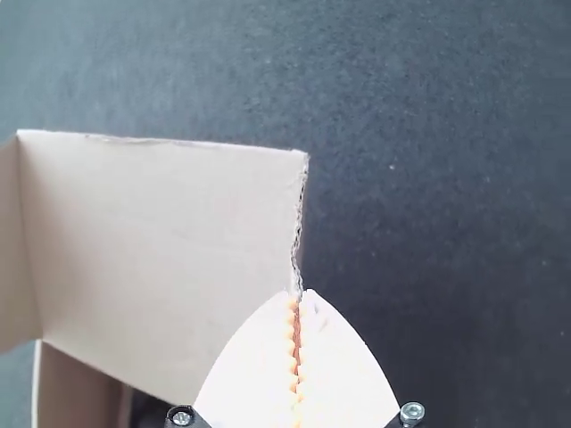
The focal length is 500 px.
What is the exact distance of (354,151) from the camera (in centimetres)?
30.9

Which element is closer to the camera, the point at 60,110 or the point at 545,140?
the point at 545,140

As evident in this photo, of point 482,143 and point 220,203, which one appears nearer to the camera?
point 220,203

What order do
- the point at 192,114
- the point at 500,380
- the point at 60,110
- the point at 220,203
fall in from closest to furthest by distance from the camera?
the point at 220,203 < the point at 500,380 < the point at 192,114 < the point at 60,110

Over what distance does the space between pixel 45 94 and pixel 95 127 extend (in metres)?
0.106

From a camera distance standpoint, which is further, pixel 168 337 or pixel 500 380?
pixel 500 380

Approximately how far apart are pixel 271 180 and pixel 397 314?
138 mm

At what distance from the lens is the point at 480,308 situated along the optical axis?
0.265m

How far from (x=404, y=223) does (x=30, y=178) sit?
219 mm

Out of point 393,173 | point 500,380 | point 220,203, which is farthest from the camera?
point 393,173

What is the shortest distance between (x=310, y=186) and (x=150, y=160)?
0.133 m

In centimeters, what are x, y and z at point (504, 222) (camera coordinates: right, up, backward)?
(12.6, 0.1, -26.9)

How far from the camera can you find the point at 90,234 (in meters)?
0.221

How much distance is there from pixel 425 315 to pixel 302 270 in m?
0.081

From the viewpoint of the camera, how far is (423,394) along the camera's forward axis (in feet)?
0.873

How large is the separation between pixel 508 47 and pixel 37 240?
321 mm

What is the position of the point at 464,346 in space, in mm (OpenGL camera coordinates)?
(100, -71, -264)

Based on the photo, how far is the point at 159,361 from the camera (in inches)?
8.49

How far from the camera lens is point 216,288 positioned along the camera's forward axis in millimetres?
200

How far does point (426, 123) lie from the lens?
0.297 meters

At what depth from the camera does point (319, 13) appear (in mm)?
339

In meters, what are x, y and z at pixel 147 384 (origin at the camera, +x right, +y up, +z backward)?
(-0.071, -0.078, -0.220)

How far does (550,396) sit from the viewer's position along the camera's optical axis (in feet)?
0.780
